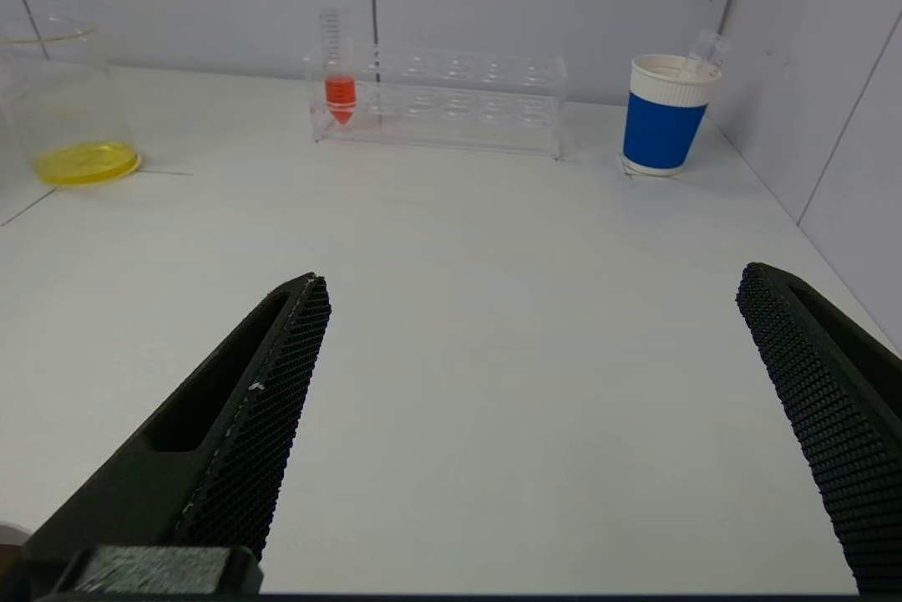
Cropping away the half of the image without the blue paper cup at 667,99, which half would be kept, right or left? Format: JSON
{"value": "right"}
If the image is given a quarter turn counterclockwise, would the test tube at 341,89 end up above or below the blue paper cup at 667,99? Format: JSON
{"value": "below"}
